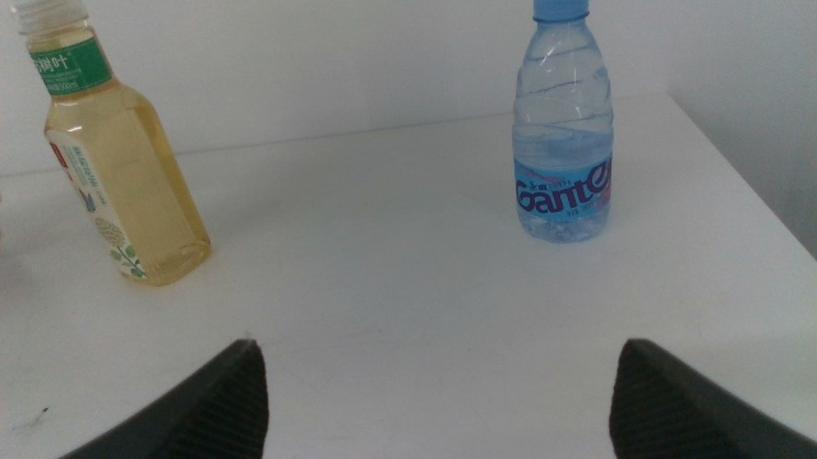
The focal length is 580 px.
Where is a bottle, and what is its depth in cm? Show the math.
Location: (106, 138)
Opposite edges: (57, 159), (152, 108)
Size in pixels = √((152 - 57)² + (159 - 108)²) = 108 px
Real size ≈ 7.0 cm
Distance from the camera = focal length × real size / size in pixels = 580 × 7.0 / 108 = 37.6 cm
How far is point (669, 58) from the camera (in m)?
0.576
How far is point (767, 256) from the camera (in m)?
0.361
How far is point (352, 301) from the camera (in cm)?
38.4
